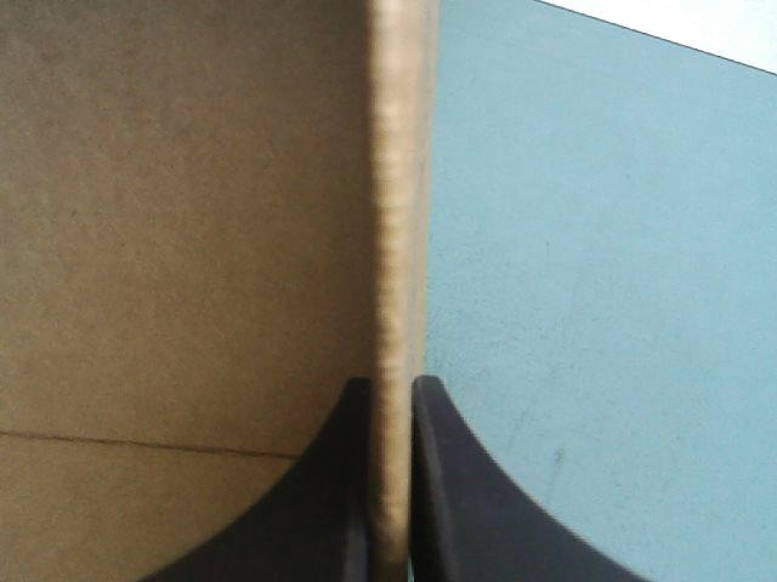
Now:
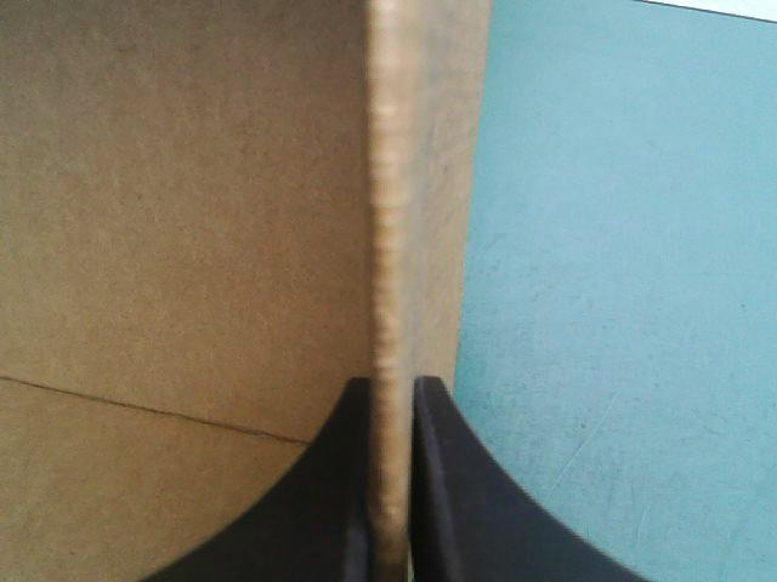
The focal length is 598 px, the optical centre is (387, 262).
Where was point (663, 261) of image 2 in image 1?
[477, 205]
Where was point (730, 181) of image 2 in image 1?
[533, 144]
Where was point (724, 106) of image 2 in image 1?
[535, 83]
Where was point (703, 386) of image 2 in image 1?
[498, 302]
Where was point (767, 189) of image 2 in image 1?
[561, 153]
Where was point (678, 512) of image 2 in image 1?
[471, 398]
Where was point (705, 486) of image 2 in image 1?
[494, 378]
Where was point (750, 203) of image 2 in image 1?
[547, 162]
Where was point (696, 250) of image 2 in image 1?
[503, 197]
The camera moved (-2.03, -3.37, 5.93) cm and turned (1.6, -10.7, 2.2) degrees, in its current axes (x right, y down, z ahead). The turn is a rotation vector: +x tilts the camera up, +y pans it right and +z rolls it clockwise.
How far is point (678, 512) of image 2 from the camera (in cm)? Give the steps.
Match in image 1: (471, 398)
Lens distortion: small
Corrected for the turn = (471, 398) rotated by (-1.6, 10.7, -2.2) degrees = (596, 417)
Disparity in y = 417 - 512 = -95 px
Pixels from centre = 417 - 262 = 155 px
Depth = (focal length · move down - pixels from centre · move ahead) / disparity = (598 · (-3.37) - 155 · 5.93) / (-95) = (-2015.26 - 919.15) / (-95) = -2934.41 / (-95) = 30.9 cm
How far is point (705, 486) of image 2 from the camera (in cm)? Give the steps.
Match in image 1: (494, 378)
Lens distortion: small
Corrected for the turn = (494, 378) rotated by (-1.6, 10.7, -2.2) degrees = (621, 396)
Disparity in y = 396 - 486 = -90 px
Pixels from centre = 396 - 262 = 134 px
Depth = (focal length · move down - pixels from centre · move ahead) / disparity = (598 · (-3.37) - 134 · 5.93) / (-90) = (-2015.26 - 794.62) / (-90) = -2809.88 / (-90) = 31.2 cm
